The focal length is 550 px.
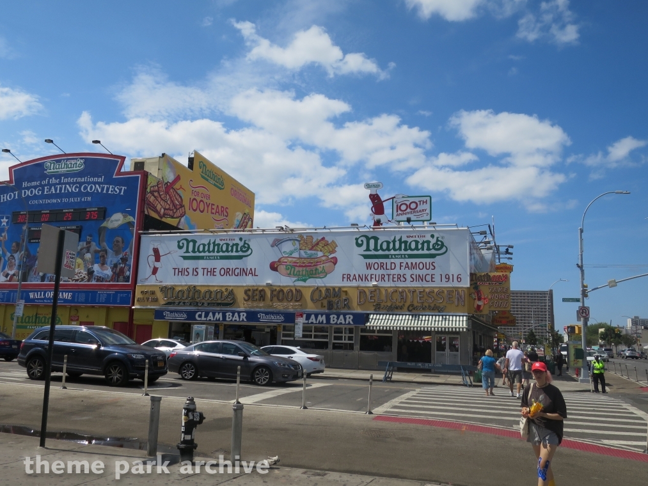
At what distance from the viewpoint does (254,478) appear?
273 inches

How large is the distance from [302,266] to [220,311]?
19.8 ft

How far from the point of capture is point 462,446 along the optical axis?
9615 mm

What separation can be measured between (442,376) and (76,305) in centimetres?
2569

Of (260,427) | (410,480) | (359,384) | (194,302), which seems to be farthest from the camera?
(194,302)

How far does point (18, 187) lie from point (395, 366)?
3285 cm

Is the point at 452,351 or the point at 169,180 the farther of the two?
the point at 169,180

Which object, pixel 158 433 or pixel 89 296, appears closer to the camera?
pixel 158 433

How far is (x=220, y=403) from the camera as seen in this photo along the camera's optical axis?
13.8 meters

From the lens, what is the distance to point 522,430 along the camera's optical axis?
6.42 meters

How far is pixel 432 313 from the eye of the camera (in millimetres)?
30495

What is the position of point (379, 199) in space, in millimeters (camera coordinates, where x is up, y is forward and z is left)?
(2941, 36654, -3743)

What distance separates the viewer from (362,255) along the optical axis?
32.6 metres

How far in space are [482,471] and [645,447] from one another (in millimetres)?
4278

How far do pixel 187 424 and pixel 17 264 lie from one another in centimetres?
3853

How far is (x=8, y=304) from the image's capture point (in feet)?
132

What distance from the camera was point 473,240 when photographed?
1271 inches

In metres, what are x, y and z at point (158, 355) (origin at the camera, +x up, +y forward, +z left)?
(-3.54, 17.11, 5.18)

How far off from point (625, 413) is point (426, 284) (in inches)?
649

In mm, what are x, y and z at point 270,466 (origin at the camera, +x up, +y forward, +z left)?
(-3122, 7613, 740)

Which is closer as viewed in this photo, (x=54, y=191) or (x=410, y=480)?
(x=410, y=480)

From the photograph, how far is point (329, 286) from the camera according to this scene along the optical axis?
32.9m

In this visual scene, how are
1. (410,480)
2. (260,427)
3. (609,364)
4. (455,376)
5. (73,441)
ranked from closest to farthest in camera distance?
1. (410,480)
2. (73,441)
3. (260,427)
4. (455,376)
5. (609,364)
